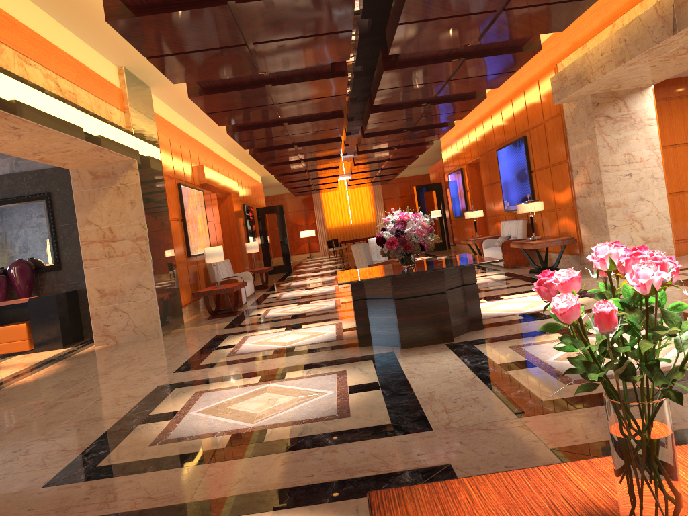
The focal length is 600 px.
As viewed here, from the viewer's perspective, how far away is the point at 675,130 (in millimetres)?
10053

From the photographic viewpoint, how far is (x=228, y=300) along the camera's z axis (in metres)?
10.4

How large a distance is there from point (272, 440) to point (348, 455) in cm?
64

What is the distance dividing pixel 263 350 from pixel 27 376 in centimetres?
302

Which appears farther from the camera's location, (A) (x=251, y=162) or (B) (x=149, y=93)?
(A) (x=251, y=162)

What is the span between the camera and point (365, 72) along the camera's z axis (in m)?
11.4

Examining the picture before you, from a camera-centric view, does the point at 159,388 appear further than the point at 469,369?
Yes

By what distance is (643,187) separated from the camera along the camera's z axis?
892cm

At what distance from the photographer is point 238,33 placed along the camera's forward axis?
581cm

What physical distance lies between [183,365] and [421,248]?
2914 millimetres

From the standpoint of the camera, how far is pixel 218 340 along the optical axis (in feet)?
26.4

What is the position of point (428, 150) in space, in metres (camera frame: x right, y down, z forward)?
(3.69, -3.65, 25.87)

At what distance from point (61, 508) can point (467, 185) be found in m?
15.3

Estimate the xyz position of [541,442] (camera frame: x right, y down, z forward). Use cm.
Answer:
(102, 108, 308)

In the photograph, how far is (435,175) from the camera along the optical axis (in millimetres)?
25808

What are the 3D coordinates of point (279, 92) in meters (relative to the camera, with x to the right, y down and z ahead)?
(-0.90, -1.99, 8.37)

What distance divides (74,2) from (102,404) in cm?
441

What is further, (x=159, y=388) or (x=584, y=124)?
(x=584, y=124)

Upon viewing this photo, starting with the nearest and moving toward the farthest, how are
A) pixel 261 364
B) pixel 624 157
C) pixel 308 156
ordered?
pixel 261 364 → pixel 624 157 → pixel 308 156

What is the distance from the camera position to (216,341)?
26.1ft

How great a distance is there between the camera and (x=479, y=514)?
138 centimetres

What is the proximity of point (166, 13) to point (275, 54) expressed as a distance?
171 cm

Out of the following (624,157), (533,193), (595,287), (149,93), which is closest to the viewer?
(595,287)
